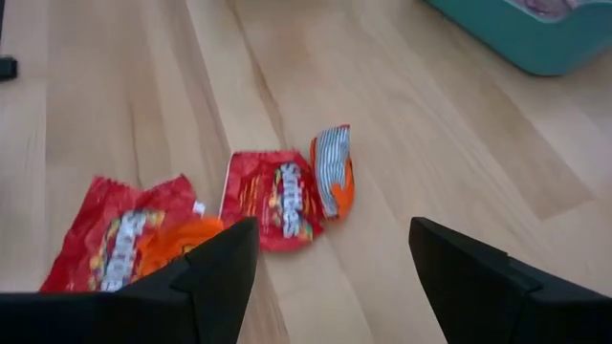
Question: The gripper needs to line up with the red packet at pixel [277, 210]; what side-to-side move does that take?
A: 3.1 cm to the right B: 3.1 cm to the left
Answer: B

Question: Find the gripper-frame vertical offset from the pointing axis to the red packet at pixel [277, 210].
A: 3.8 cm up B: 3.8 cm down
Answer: B

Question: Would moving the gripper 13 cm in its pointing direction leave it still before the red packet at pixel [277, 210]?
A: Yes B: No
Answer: B

